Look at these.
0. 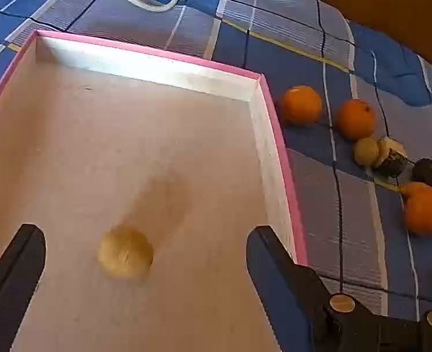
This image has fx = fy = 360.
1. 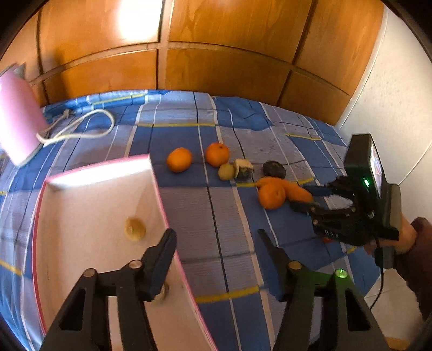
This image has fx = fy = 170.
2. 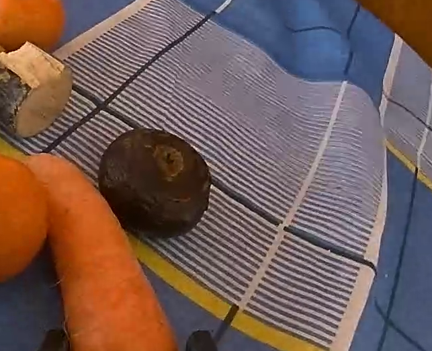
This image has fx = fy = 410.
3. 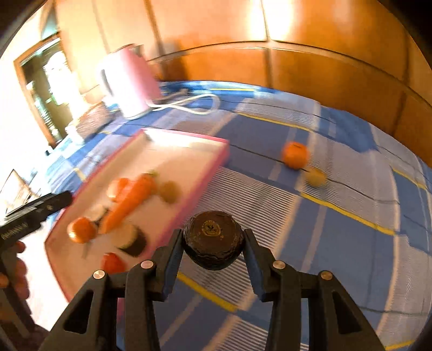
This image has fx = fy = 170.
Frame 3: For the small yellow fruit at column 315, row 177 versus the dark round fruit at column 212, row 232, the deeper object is the small yellow fruit.
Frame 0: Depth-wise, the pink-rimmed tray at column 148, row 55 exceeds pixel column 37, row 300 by 0.10 metres.
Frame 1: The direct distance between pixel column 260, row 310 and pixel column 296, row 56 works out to 0.61 metres.
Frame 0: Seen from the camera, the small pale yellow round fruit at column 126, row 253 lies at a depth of 0.17 metres.
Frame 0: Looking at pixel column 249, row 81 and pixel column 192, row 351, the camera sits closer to pixel column 192, row 351.
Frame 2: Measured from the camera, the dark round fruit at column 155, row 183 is 0.14 metres away.
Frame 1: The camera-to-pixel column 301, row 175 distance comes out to 0.30 metres.
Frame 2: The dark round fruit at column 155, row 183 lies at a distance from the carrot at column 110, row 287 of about 0.04 metres.
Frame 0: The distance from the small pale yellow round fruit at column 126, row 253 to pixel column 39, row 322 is 0.06 metres.
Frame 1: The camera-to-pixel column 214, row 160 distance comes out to 0.26 metres.
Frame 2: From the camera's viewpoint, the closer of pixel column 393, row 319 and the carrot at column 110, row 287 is the carrot at column 110, row 287.
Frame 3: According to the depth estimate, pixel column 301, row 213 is 0.17 metres from the camera.
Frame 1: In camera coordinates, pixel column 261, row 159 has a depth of 0.31 metres.
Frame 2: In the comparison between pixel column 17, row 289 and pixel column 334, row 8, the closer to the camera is pixel column 17, row 289.
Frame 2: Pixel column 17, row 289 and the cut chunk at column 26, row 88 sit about 0.07 metres from each other.
